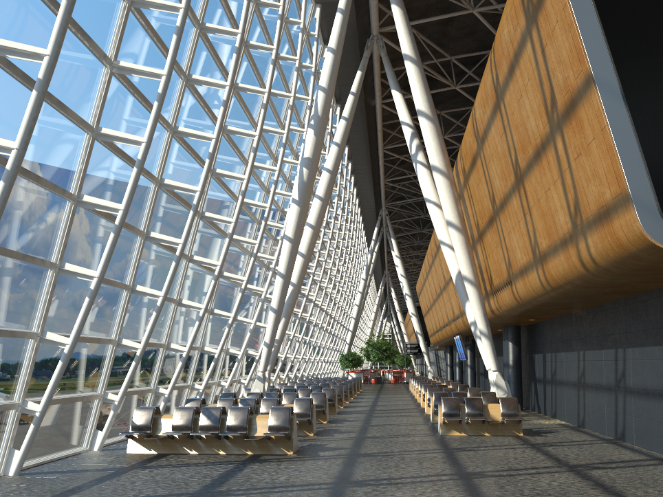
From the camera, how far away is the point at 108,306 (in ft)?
37.9

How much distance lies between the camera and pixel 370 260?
50.8 meters

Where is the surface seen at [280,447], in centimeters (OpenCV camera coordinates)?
(-96, 374, 1111)

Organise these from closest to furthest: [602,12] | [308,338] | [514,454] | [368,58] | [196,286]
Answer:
1. [514,454]
2. [602,12]
3. [196,286]
4. [368,58]
5. [308,338]

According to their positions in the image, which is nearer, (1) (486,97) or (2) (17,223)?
(2) (17,223)

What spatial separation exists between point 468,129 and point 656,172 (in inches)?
178

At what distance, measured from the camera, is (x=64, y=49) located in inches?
352

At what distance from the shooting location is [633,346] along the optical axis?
39.9ft

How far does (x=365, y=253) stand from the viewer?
61183 millimetres

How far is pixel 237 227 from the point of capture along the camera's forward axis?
735 inches

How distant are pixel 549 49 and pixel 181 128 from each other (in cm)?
715

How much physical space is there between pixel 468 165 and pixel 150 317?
9222 millimetres

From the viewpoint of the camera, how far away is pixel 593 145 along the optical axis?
27.6ft

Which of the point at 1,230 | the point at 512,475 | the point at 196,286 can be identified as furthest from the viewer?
the point at 196,286

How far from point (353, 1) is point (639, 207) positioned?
16.5m

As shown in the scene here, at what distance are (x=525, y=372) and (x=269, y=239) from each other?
10.7 m

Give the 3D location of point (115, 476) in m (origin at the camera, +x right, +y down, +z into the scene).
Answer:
(-3.31, 3.47, 8.93)

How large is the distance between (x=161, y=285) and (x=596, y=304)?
33.2 feet

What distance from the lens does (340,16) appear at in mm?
18559

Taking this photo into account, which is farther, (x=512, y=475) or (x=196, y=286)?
(x=196, y=286)

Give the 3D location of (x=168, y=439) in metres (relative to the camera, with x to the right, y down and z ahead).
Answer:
(-3.16, 3.68, 11.37)

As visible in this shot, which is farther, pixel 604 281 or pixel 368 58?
pixel 368 58

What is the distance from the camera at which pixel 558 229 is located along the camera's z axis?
419 inches
